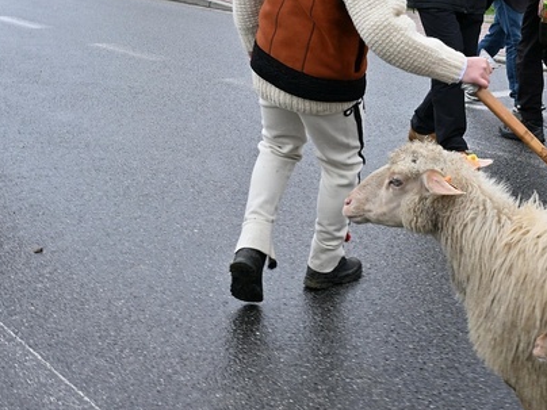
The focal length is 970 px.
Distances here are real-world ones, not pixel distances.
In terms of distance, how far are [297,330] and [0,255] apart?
5.43ft

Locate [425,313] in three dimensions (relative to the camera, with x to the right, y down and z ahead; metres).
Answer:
(0.69, 0.49, 4.37)

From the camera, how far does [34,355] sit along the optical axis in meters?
3.90

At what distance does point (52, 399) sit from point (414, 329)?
156 centimetres

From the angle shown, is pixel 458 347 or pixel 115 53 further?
pixel 115 53

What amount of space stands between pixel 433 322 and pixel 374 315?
0.27 m

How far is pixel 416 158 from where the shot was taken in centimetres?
348

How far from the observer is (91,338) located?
4.05 m

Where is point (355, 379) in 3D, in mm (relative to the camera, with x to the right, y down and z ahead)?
(319, 678, 3791)

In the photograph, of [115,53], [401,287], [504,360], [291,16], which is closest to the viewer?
[504,360]

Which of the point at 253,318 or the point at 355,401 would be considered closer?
the point at 355,401

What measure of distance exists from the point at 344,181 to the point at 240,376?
3.46 feet

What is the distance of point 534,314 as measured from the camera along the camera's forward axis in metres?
3.08

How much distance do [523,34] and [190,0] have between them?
928cm

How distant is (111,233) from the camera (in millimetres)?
5230

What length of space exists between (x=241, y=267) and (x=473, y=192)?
120 cm

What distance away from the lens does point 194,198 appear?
5.81 m

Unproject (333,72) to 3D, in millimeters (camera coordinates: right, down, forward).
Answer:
(249, -548, 3978)

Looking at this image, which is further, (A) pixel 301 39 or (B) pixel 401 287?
(B) pixel 401 287

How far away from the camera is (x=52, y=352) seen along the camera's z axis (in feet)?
12.9

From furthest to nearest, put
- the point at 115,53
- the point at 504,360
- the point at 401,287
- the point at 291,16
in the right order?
1. the point at 115,53
2. the point at 401,287
3. the point at 291,16
4. the point at 504,360

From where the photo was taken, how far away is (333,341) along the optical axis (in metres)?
4.09

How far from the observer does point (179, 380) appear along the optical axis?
3.74m
